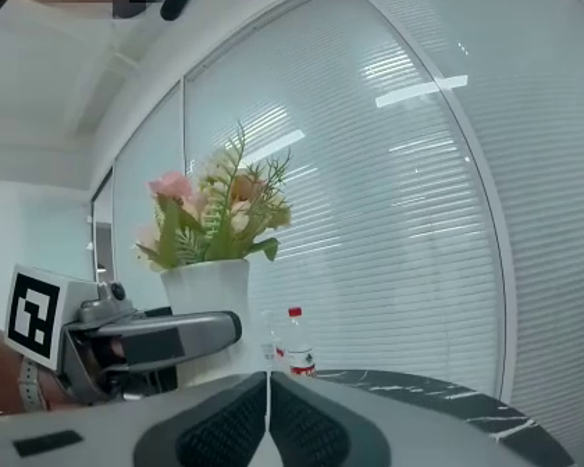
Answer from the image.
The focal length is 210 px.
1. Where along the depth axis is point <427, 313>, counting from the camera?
roughly 512 millimeters
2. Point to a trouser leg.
trouser leg not found
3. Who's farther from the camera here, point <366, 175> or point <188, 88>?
point <188, 88>
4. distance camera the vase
roughly 136 millimeters
